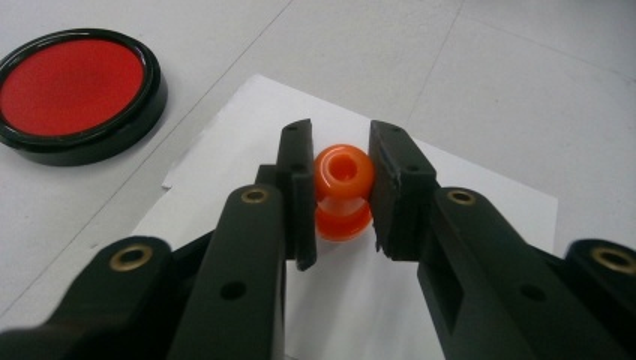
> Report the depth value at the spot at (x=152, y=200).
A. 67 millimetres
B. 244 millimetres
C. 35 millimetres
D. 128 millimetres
D
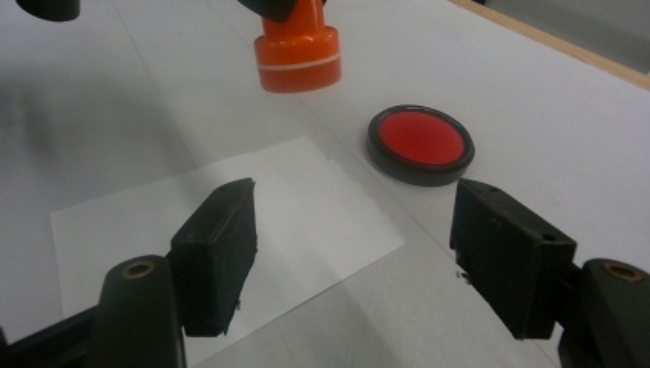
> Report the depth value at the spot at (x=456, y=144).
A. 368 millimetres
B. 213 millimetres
B
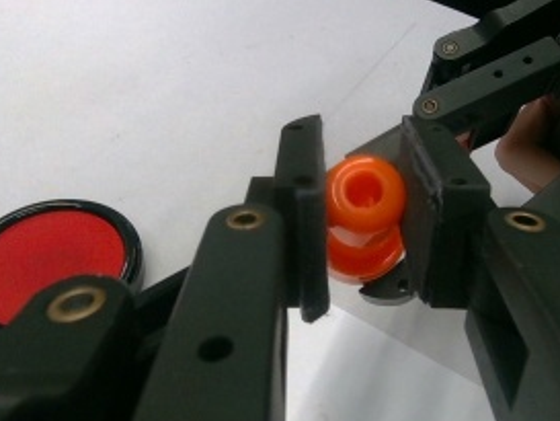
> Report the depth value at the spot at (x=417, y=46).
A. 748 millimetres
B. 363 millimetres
B
